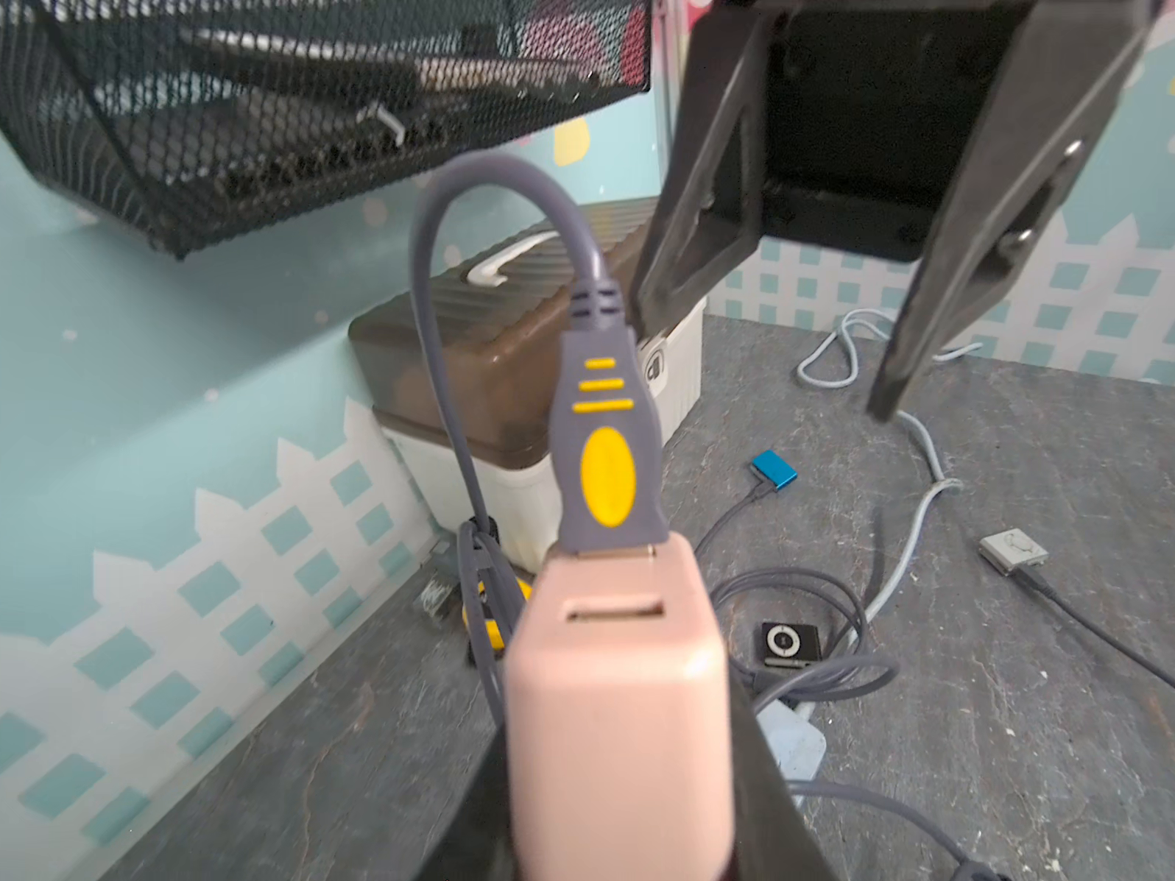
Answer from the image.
Depth reading at the grey-and-yellow USB plug at (x=604, y=450) in centimetres? No need to be exact. Answer in a sentence.

Looking through the camera, the grey-and-yellow USB plug at (x=604, y=450) is about 8 cm away.

how far the pink charger block at (x=619, y=726) from the grey-and-yellow USB plug at (x=604, y=450)
Answer in centimetres. No need to be exact. Answer in a sentence.

The 3D distance between the pink charger block at (x=619, y=726) and the grey-and-yellow USB plug at (x=604, y=450) comes to 4 cm.

